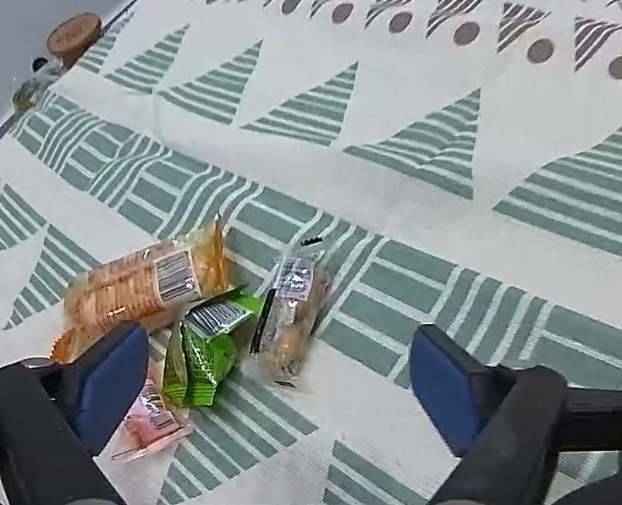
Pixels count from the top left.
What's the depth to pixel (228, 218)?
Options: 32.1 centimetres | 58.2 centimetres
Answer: 32.1 centimetres
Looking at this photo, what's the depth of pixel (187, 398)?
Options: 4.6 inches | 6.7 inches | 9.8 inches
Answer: 9.8 inches
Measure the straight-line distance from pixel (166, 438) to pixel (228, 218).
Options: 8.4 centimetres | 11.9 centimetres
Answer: 11.9 centimetres
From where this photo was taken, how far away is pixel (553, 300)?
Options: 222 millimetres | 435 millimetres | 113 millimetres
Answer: 222 millimetres
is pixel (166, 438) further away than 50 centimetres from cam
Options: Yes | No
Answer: No
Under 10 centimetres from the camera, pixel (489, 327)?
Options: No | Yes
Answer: No
